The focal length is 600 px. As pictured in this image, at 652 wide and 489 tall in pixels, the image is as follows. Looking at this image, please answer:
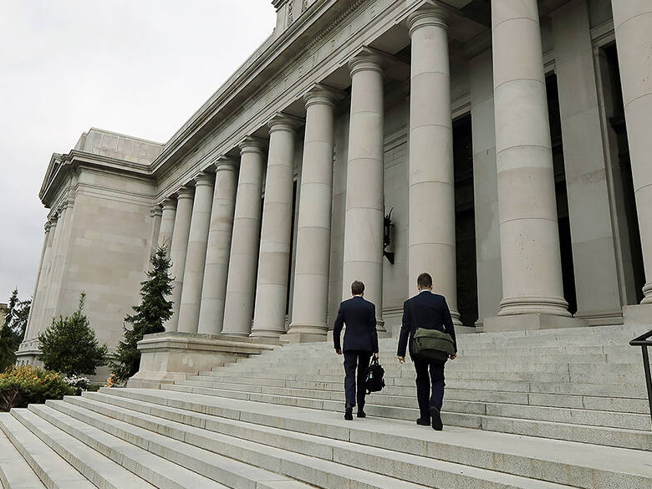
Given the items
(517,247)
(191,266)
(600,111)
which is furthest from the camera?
(191,266)

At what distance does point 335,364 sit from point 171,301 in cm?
2201

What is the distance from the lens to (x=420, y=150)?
1649cm

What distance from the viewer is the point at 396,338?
1691cm

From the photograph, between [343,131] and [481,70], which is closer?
[481,70]

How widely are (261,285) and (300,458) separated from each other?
16.9 metres

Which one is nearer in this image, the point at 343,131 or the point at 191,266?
the point at 343,131

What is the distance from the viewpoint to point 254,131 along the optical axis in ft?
90.4

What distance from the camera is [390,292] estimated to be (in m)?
22.7

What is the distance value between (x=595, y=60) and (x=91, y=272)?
32366 mm

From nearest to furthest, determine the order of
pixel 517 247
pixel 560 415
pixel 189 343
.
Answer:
pixel 560 415, pixel 517 247, pixel 189 343

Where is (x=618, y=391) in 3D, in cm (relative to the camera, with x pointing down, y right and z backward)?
(179, 360, -737)

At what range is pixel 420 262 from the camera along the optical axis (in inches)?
614

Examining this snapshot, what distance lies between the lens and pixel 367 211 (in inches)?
739

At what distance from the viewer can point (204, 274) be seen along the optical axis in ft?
99.5

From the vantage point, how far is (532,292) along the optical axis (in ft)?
42.4

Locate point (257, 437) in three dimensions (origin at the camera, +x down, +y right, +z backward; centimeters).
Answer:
(266, -93, -864)

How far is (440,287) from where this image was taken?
1530 centimetres

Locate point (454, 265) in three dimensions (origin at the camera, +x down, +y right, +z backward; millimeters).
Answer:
(527, 3390, -15732)

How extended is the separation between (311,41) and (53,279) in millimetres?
25812

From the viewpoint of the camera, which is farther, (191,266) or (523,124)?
(191,266)

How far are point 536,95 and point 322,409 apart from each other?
884 centimetres

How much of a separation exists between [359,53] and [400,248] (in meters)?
7.40
